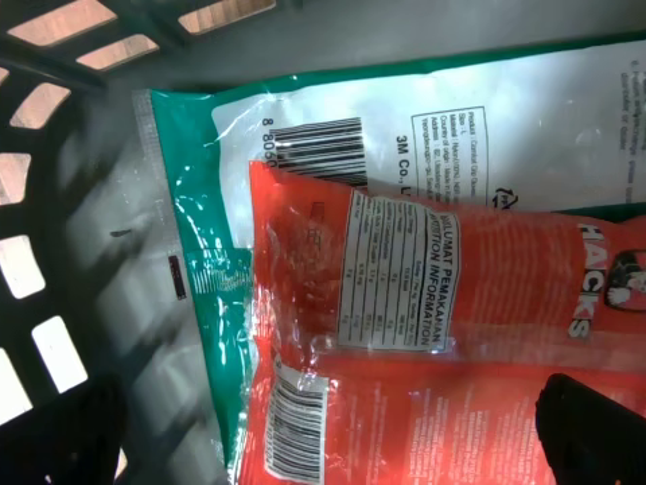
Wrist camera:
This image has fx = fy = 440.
Are the gripper and the red snack bag at x=429, y=302 aligned to within 4 cm?
Yes
In the approach direction, what's the distance between the fingertips and the white barcode label at x=299, y=395? Reply in plain English.
Around 2.4 cm to go.
Is the white barcode label at x=299, y=395 left or right of the gripper, and by how much? Reply in plain English.
Close to 0.7 cm left.
How far away along the pointing direction is the red snack bag at x=429, y=302 from the gripper fingertips? Reply in plain English.
That'd be 2.6 cm.
